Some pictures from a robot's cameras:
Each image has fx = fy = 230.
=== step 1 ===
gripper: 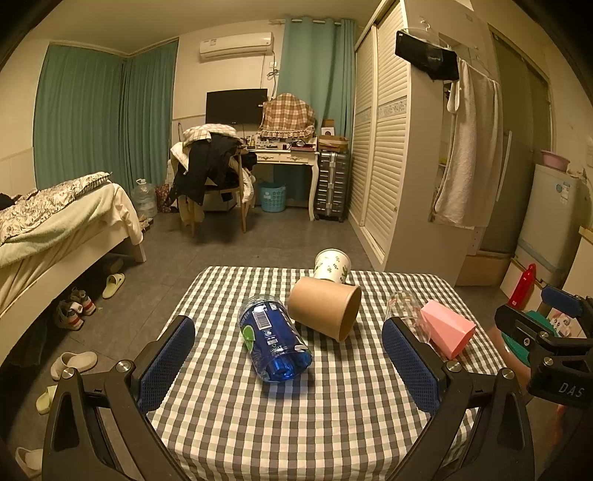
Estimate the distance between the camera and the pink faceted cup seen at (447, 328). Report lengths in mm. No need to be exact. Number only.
267
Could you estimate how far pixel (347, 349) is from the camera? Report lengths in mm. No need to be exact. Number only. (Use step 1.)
303
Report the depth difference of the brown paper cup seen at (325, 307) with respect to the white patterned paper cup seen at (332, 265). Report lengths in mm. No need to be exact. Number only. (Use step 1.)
-104
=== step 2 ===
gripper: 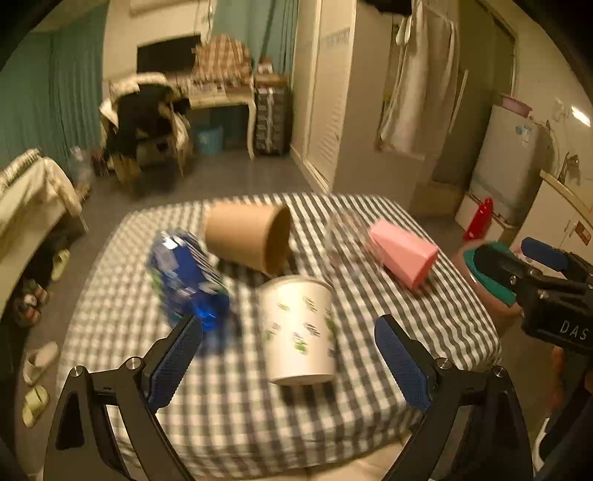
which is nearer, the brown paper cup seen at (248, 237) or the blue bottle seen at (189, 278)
blue bottle
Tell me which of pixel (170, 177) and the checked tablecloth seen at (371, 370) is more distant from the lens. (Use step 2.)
pixel (170, 177)
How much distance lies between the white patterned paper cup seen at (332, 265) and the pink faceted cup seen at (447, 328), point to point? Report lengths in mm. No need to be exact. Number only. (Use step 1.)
226
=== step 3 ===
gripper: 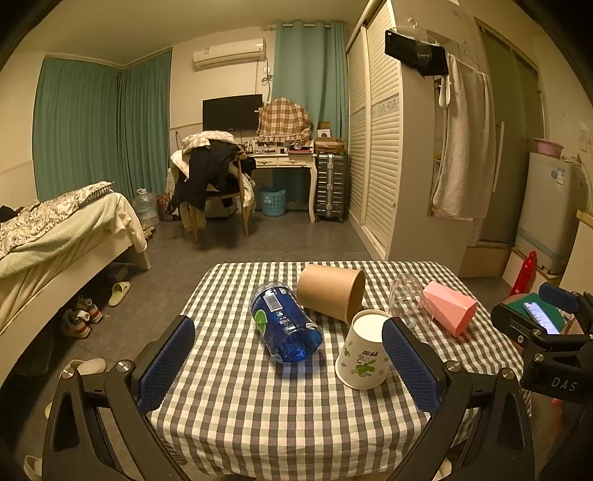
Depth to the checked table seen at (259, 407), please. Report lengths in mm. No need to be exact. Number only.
213
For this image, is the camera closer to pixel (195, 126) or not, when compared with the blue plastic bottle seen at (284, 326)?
Nope
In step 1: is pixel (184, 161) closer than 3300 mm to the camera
Yep
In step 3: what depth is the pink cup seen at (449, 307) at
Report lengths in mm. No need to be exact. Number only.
285
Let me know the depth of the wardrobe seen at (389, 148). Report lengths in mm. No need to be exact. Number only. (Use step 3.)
1282
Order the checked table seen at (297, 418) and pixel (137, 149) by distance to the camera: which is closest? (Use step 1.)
checked table seen at (297, 418)
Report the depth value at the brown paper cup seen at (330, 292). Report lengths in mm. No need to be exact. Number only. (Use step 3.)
314
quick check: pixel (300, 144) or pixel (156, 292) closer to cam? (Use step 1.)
pixel (156, 292)
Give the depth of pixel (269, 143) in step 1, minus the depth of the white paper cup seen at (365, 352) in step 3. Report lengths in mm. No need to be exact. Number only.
1974
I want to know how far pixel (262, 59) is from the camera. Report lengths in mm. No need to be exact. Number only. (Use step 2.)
1698
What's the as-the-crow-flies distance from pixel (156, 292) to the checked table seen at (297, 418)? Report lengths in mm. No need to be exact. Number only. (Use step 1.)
1212
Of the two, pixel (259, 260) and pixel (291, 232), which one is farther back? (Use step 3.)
pixel (291, 232)
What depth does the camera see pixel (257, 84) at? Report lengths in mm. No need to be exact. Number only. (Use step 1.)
2069
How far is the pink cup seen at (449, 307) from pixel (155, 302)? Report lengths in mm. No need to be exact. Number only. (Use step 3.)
1338
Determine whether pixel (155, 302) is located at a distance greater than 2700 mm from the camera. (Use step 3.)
Nope
